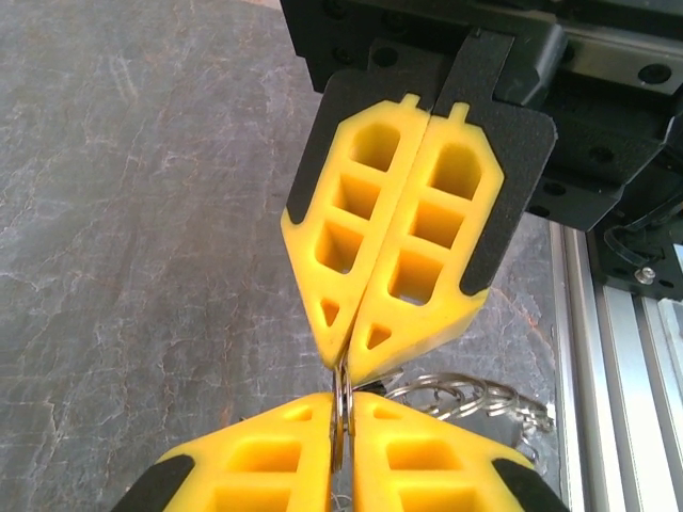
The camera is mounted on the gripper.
Input: I'm trying to tell which is farther from the camera, pixel (566, 410) or pixel (111, 53). Format: JSON
Output: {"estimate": "pixel (111, 53)"}
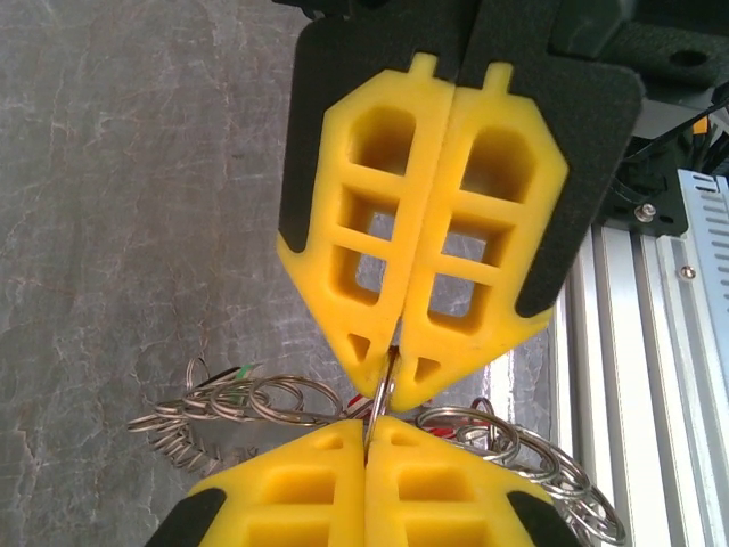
Input: I'm trying to tell which is farther from the camera, pixel (196, 280) or pixel (359, 174). Format: JSON
Output: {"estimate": "pixel (196, 280)"}
